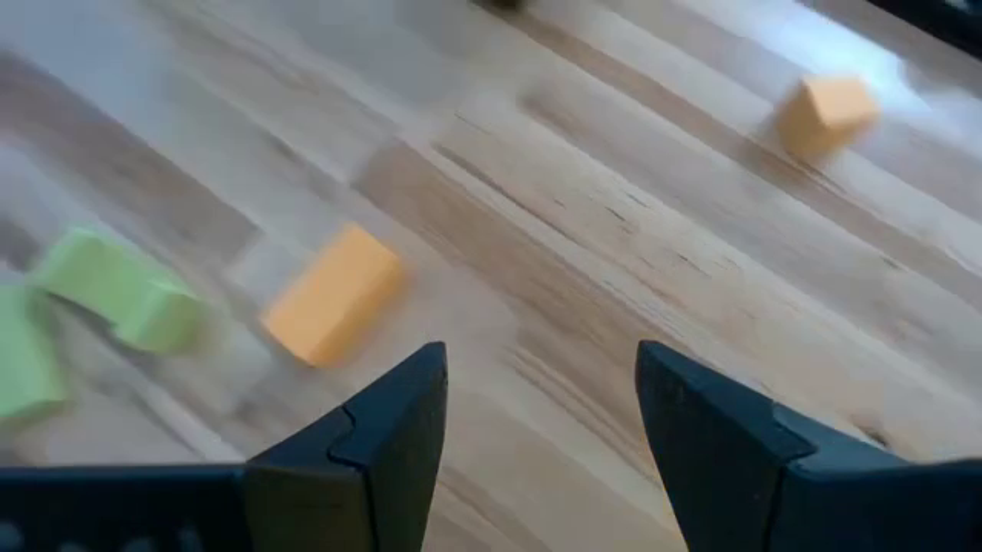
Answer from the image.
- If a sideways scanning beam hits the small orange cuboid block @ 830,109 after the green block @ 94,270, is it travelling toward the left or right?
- right
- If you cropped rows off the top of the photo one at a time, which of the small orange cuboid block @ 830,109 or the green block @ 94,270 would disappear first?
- the small orange cuboid block
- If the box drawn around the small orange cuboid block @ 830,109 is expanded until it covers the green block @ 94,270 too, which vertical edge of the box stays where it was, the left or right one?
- right
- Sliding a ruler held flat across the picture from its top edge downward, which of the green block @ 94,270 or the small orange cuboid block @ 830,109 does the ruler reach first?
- the small orange cuboid block
